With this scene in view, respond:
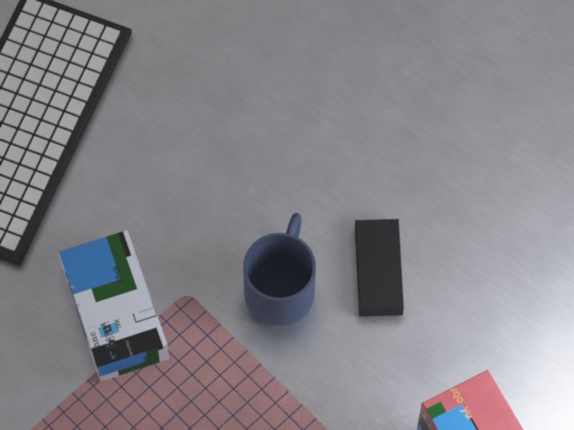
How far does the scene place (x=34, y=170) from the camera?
7.961 ft

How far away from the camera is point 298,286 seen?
238.7 centimetres

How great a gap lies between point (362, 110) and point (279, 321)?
0.269 m

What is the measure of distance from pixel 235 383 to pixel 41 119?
0.367 metres

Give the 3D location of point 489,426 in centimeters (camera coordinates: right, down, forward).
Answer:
(19.1, 20.0, 212.1)

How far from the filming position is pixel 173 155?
245.0 centimetres

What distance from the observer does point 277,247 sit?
236.2 centimetres

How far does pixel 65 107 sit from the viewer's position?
8.059ft

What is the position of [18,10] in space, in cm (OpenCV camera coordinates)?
(-29.9, -22.8, 250.2)

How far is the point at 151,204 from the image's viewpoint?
7.963 ft

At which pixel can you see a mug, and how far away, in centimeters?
(280, 276), 239.1 centimeters

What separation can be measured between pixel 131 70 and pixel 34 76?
108mm

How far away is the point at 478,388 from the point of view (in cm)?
213.6

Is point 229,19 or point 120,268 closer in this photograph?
point 120,268

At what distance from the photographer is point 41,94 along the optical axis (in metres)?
2.459

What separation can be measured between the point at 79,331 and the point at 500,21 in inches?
23.12
